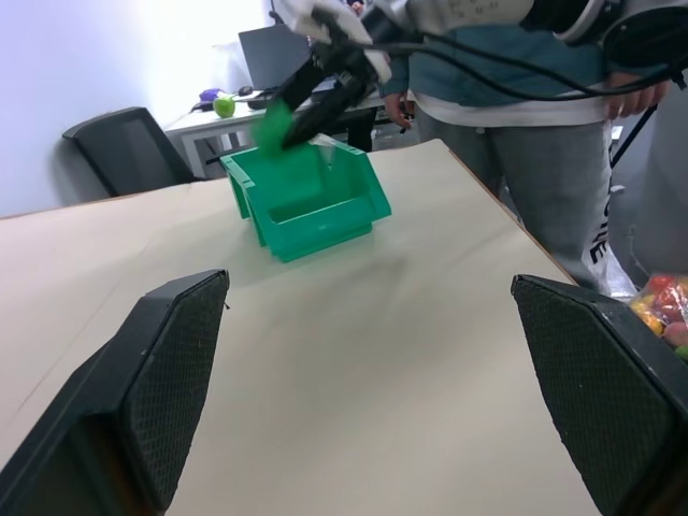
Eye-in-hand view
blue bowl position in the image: not visible
pixel of the person: (528, 130)
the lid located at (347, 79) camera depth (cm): lid not found
depth to the point at (173, 395) (cm): 7
